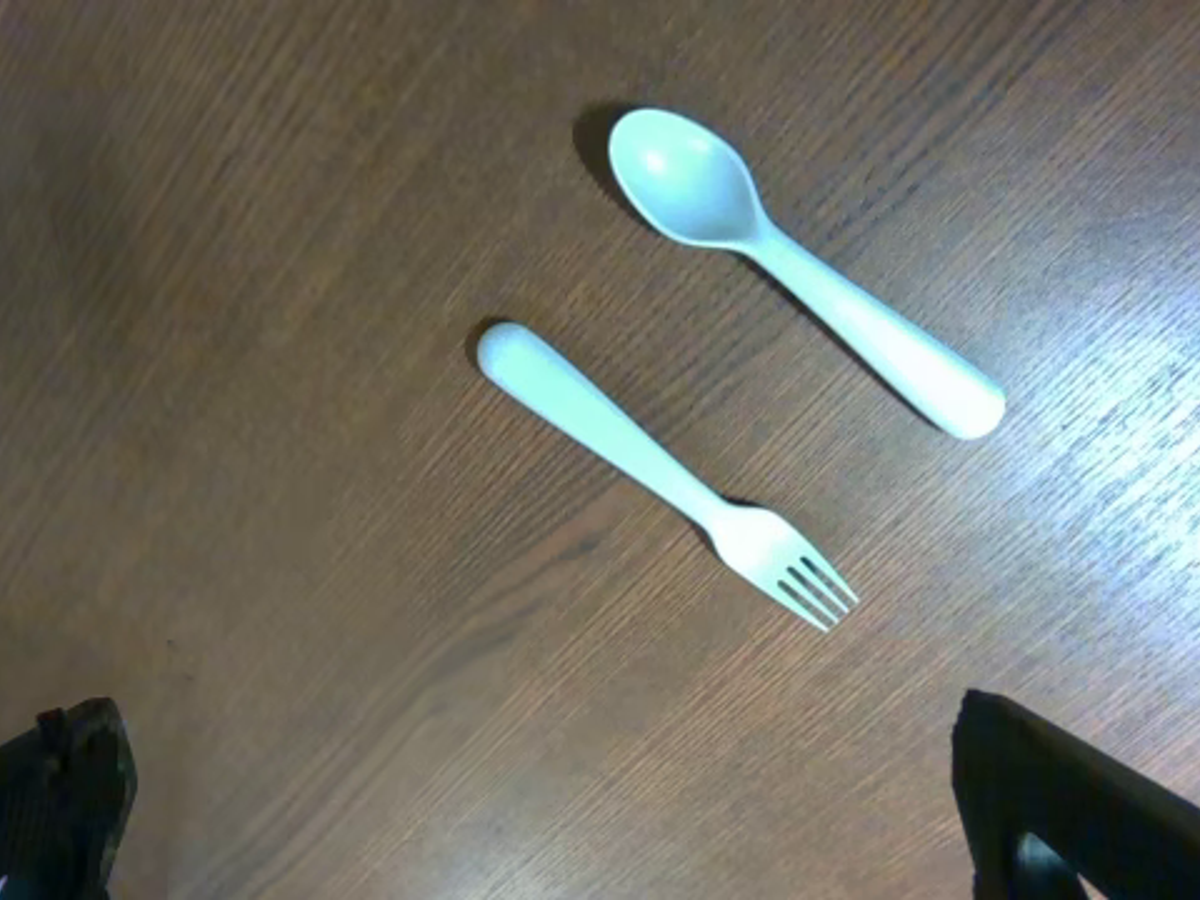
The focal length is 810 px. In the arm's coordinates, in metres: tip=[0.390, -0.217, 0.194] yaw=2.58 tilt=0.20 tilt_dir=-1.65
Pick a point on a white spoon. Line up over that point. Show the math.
White spoon: at (681, 171)
Going straight down, the gripper lands at: (577, 410)
Gap right in the image ~ 0.032 m
Gap up in the image ~ 0.079 m
Image right, in the arm's axes = (cos(yaw), sin(yaw)) = (cos(2.58), sin(2.58)) = (-0.846, 0.533)
Image up, in the arm's axes = (-sin(yaw), cos(yaw)) = (-0.533, -0.846)
Move = gap right * image right + gap up * image up = 0.032 * (-0.846, 0.533) + 0.079 * (-0.533, -0.846) = (-0.069, -0.050) m
Goal = tip + move = (0.390, -0.217) + (-0.069, -0.050) = (0.321, -0.267) m
Length of the move = sqrt((-0.069)**2 + (-0.050)**2) = 0.085 m
Already lined up (within 0.02 m)? 0.085 >= 0.02, so no
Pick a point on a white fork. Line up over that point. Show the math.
White fork: at (758, 541)
Going straight down, the gripper lands at: (577, 410)
Gap right in the image ~ 0.066 m
Gap up in the image ~ -0.047 m
Image right, in the arm's axes = (cos(yaw), sin(yaw)) = (cos(2.58), sin(2.58)) = (-0.846, 0.533)
Image up, in the arm's axes = (-sin(yaw), cos(yaw)) = (-0.533, -0.846)
Move = gap right * image right + gap up * image up = 0.066 * (-0.846, 0.533) + (-0.047) * (-0.533, -0.846) = (-0.031, 0.075) m
Goal = tip + move = (0.390, -0.217) + (-0.031, 0.075) = (0.359, -0.142) m
Length of the move = sqrt((-0.031)**2 + 0.075**2) = 0.081 m
Already lined up (within 0.02 m)? 0.081 >= 0.02, so no
